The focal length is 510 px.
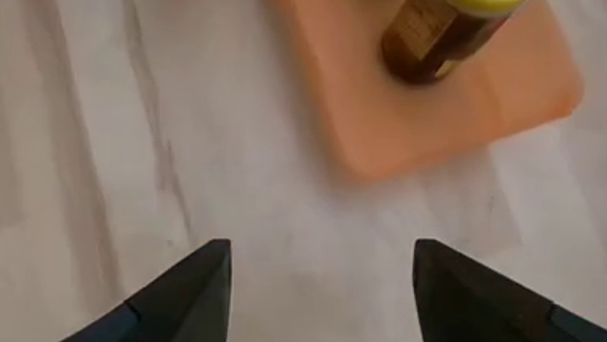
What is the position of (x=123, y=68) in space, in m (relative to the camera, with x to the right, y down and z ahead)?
(-0.114, -0.065, 0.314)

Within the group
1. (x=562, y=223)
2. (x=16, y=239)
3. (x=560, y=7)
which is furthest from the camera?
(x=560, y=7)

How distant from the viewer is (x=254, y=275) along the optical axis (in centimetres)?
29.8

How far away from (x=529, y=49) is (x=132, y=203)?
26.7cm

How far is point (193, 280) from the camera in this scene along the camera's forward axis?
82 millimetres

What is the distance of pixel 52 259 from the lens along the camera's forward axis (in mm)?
291

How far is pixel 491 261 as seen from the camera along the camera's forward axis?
30.8cm

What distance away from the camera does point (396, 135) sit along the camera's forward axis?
1.042 feet

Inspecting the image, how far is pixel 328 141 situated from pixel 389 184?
4.5 cm

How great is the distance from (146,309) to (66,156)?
263 millimetres

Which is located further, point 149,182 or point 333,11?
point 333,11

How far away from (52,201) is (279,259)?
141mm

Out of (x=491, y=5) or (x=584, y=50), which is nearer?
(x=491, y=5)

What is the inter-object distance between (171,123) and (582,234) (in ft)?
0.848

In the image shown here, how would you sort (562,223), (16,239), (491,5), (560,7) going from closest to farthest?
(491,5) < (16,239) < (562,223) < (560,7)

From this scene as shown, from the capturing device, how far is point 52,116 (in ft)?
1.004

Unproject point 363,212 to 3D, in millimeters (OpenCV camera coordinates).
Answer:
(35, 25, 308)

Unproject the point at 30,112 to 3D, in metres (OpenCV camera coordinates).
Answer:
(-0.169, -0.037, 0.306)

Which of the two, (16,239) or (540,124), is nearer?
(16,239)

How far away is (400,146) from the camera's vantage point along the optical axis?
1.039 feet

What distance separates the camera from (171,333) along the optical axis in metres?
0.065

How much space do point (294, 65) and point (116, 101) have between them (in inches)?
4.45

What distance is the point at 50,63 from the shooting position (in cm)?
31.2
